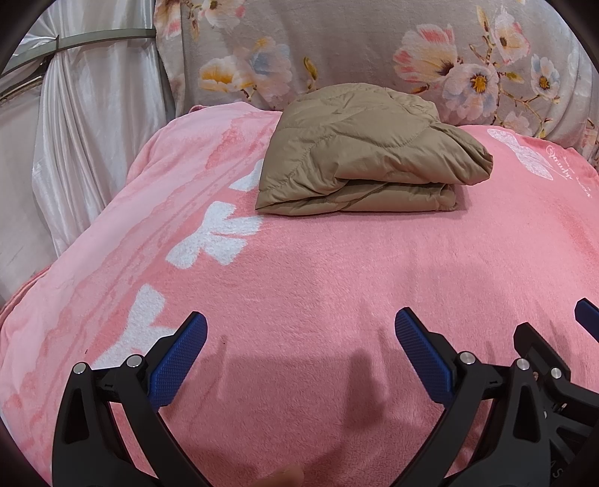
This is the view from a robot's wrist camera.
Q1. is there a tan quilted jacket here
A1. yes

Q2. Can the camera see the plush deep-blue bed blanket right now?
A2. no

Q3. Do you have the pink blanket in sight?
A3. yes

Q4. The surface at 427,65 and the surface at 115,285: which one is nearer to the camera? Tell me briefly.
A4. That's the surface at 115,285.

